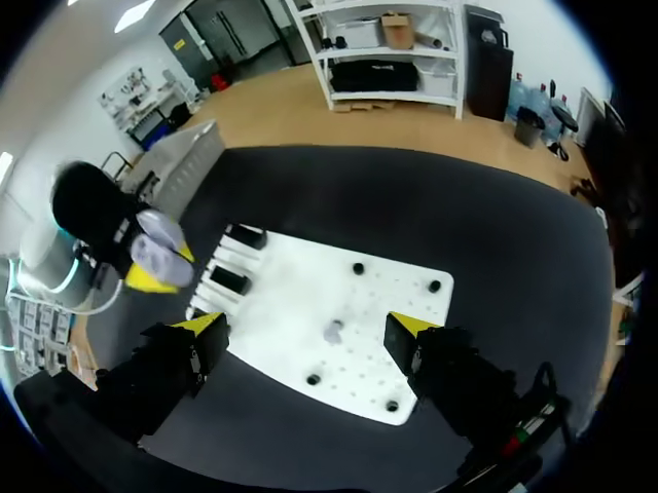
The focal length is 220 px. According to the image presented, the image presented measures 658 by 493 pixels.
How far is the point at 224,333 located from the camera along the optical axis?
0.319 ft

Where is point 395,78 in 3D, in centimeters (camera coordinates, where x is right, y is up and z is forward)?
(64.3, 129.4, 129.9)

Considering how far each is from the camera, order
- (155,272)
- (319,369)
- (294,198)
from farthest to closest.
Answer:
(294,198), (319,369), (155,272)

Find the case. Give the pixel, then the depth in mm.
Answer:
(159, 256), 120 mm

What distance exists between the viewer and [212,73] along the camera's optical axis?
3139 mm

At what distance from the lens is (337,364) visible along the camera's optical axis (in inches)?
7.20

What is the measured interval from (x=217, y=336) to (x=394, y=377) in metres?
0.161

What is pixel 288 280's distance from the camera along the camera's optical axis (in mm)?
240

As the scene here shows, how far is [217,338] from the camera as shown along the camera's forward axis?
8.8 centimetres

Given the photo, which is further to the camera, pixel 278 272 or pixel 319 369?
pixel 278 272

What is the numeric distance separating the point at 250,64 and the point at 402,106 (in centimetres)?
322.5

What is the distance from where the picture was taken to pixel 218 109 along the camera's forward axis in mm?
2821

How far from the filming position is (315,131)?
1640 millimetres

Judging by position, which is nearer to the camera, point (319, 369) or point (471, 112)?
point (319, 369)

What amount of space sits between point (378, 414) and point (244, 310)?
0.186m

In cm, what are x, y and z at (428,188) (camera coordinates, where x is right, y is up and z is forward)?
(14.5, 6.6, 24.7)

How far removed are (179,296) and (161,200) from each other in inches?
7.27

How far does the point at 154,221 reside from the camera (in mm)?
120
